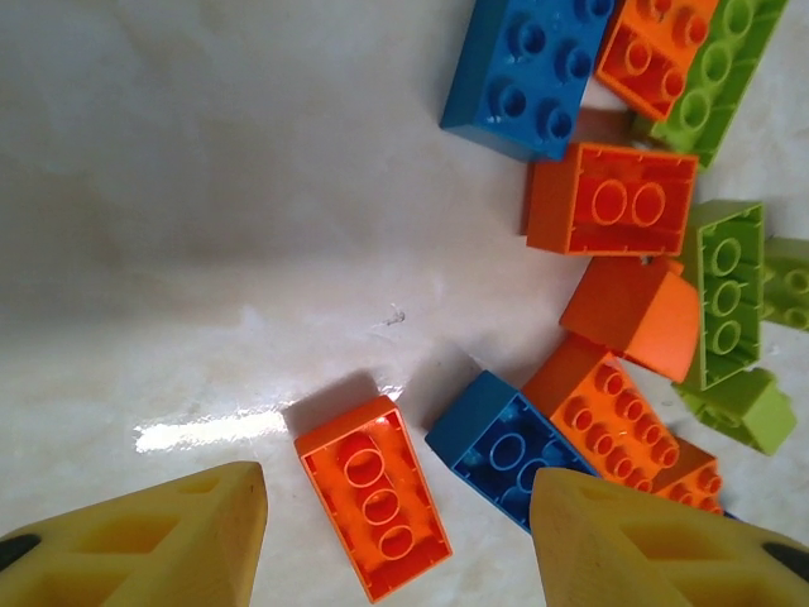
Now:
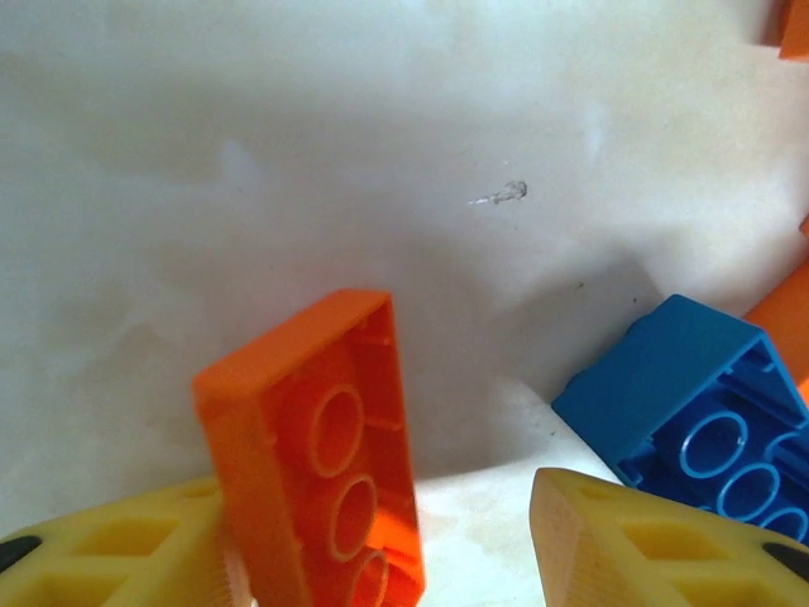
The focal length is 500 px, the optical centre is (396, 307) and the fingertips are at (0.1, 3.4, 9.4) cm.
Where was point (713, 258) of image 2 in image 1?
[512, 342]
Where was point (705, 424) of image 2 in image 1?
[501, 440]
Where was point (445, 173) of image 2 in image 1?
[360, 312]
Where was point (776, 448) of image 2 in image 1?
[548, 448]
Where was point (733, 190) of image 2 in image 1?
[517, 306]
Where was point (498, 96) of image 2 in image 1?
[385, 271]
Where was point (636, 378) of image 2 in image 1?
[465, 418]
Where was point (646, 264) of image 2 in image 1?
[474, 350]
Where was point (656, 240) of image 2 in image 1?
[478, 337]
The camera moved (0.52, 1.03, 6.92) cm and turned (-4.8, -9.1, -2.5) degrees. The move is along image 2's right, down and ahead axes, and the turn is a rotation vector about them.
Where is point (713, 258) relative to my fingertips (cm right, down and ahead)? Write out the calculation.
In image 1: (512, 342)
Lens distortion: small
Corrected for the turn = (512, 342) rotated by (4.8, 9.1, 2.5) degrees = (598, 308)
Parallax in x = 598 − 713 = -115 px
Pixels from centre = 598 − 396 = 202 px
Depth = (focal length × move right − pixels from centre × move ahead) / parallax = (500 × 0.52 − 202 × 6.92) / (-115) = (260 − 1397.84) / (-115) = -1137.84 / (-115) = 9.9 cm
Right of the camera = (x − centre x) × depth / focal length = (713 − 396) × 9.9 / 500 = 6.3 cm
Down from the camera = (y − centre y) × depth / focal length = (258 − 307) × 9.9 / 500 = -1.0 cm
From the fingertips = (right, down, depth) − fingertips = (6.3, -1.0, 9.9) − (0.1, 3.4, 9.4) = (6.2, -4.4, 0.5) cm
Between the fingers? no
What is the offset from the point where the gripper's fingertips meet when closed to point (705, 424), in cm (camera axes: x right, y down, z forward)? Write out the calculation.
In image 1: (501, 440)
Lens distortion: small
Corrected for the turn = (501, 440) rotated by (4.8, 9.1, 2.5) degrees = (579, 407)
Parallax in x = 579 − 705 = -126 px
Pixels from centre = 579 − 396 = 183 px
Depth = (focal length × move right − pixels from centre × move ahead) / parallax = (500 × 0.52 − 183 × 6.92) / (-126) = (260 − 1266.36) / (-126) = -1006.36 / (-126) = 8.0 cm
Right of the camera = (x − centre x) × depth / focal length = (705 − 396) × 8.0 / 500 = 4.9 cm
Down from the camera = (y − centre y) × depth / focal length = (424 − 307) × 8.0 / 500 = 1.9 cm
From the fingertips = (right, down, depth) − fingertips = (4.9, 1.9, 8.0) − (0.1, 3.4, 9.4) = (4.8, -1.5, -1.4) cm
Between the fingers? no
